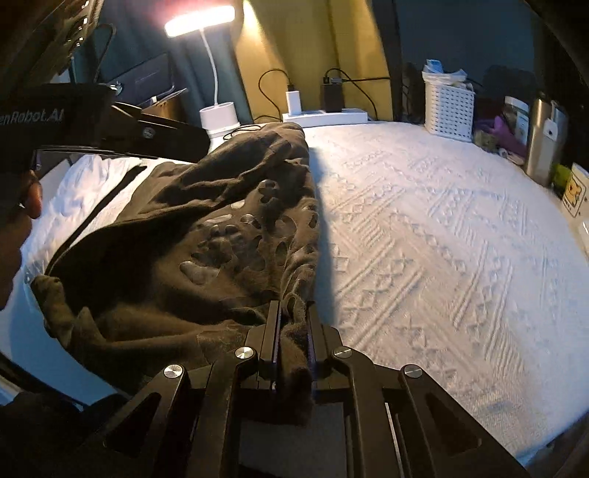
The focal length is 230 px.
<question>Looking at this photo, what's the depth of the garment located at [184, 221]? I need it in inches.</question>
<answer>Approximately 6.5 in</answer>
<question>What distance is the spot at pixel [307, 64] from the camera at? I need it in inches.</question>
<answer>Approximately 15.1 in</answer>
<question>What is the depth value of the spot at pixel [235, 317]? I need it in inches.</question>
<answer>Approximately 4.9 in</answer>
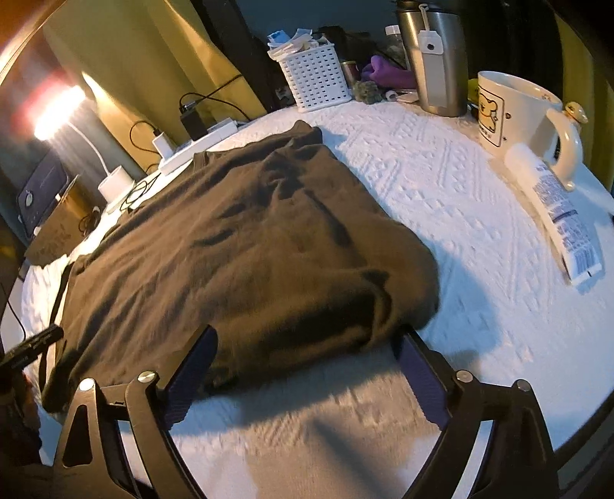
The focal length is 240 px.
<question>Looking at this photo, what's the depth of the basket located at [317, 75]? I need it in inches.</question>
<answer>Approximately 11.8 in</answer>
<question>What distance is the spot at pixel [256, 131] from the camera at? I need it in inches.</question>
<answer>Approximately 15.0 in</answer>
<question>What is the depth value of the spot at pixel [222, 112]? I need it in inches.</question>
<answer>Approximately 16.7 in</answer>
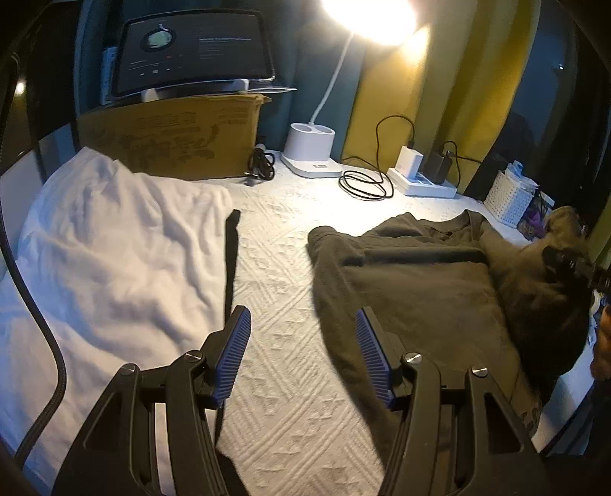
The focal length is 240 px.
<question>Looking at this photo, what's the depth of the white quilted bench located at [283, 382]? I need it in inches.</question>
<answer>Approximately 6.1 in</answer>
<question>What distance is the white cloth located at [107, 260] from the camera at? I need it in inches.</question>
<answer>Approximately 5.6 in</answer>
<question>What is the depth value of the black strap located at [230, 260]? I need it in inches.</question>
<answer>Approximately 8.6 in</answer>
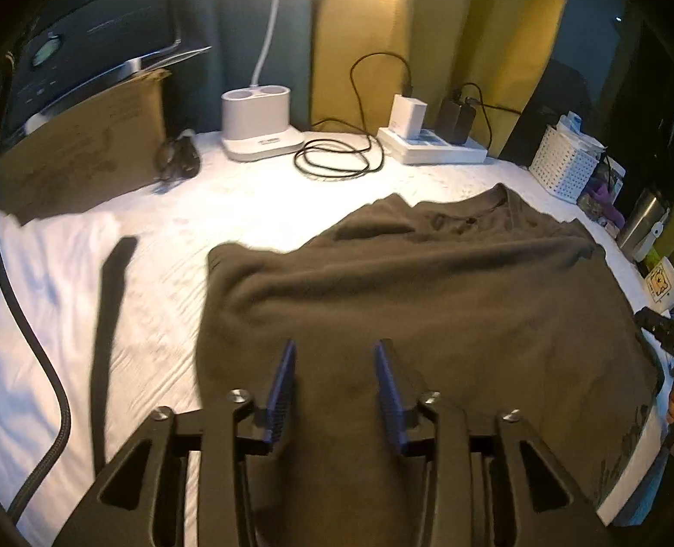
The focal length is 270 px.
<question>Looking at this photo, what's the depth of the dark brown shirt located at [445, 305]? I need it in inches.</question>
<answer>Approximately 6.8 in</answer>
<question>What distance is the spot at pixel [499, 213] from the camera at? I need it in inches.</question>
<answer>Approximately 10.8 in</answer>
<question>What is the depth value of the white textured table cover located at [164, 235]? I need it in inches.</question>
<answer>Approximately 7.9 in</answer>
